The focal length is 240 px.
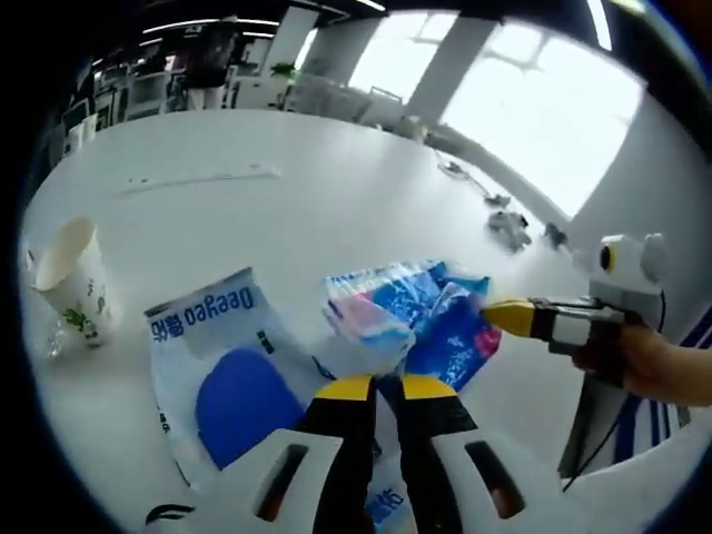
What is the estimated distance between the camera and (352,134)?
72.3 cm

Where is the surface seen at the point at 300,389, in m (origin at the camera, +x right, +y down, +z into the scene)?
(-0.054, 0.080, 0.144)

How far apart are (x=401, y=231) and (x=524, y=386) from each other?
0.926 ft

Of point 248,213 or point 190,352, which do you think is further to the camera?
point 248,213

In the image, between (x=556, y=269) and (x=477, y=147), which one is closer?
(x=556, y=269)

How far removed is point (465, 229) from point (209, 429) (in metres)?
0.52

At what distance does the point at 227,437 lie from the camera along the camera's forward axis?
92 mm

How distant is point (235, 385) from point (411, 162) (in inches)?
30.08

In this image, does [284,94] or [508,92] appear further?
[284,94]

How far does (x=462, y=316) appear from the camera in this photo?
0.17m

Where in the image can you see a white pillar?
[445,61]

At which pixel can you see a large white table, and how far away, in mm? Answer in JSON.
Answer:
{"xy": [278, 189], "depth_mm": 307}

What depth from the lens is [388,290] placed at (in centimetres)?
15.9

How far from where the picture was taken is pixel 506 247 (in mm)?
534

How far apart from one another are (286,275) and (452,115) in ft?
8.88

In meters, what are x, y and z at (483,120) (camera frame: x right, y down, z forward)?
(1.060, -1.563, 1.853)

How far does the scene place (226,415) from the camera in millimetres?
102

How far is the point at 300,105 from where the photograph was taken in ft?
3.33

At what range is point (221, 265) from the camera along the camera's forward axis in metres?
0.19
